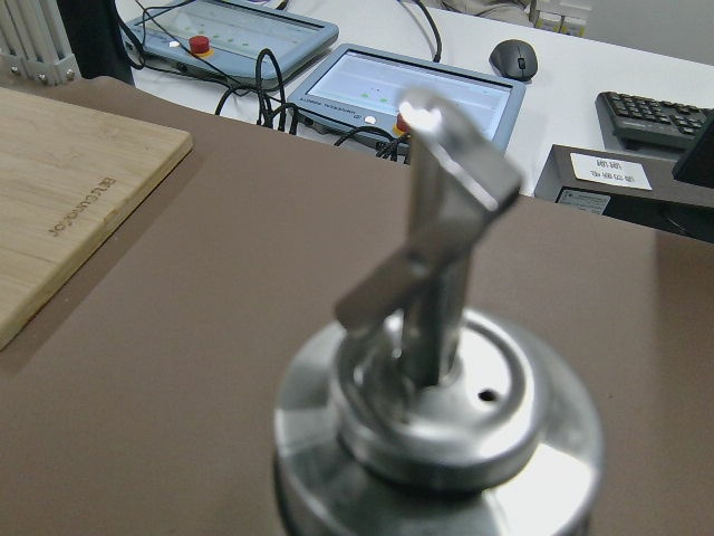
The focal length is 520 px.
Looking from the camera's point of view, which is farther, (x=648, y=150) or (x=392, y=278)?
(x=648, y=150)

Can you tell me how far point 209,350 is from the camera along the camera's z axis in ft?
1.072

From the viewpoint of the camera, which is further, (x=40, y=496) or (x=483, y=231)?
(x=40, y=496)

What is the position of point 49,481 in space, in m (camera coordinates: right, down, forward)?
(-0.159, 0.111, 0.265)

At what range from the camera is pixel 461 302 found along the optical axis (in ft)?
0.496

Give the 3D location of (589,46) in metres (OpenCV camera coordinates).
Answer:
(0.428, -0.407, 0.952)

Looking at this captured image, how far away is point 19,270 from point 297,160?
23.6 cm

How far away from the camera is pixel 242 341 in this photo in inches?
13.12

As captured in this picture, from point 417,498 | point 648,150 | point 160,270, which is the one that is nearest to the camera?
point 417,498

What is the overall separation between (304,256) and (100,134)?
220mm

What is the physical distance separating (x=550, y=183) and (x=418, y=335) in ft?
1.562

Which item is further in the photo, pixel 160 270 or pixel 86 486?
pixel 160 270

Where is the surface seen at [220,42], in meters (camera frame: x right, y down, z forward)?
(-0.212, -0.342, 0.790)

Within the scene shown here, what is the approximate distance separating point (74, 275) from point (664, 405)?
15.79 inches

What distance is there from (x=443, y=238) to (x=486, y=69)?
824mm

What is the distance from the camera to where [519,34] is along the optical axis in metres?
0.971

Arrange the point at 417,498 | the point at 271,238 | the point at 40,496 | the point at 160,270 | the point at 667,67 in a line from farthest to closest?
the point at 667,67 > the point at 271,238 > the point at 160,270 > the point at 40,496 > the point at 417,498

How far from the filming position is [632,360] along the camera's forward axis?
1.133ft

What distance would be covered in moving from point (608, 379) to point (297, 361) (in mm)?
230

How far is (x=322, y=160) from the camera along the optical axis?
1.558 ft

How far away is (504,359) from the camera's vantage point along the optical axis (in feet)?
0.582

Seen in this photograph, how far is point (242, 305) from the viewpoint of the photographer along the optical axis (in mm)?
353

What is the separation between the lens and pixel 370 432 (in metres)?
0.161
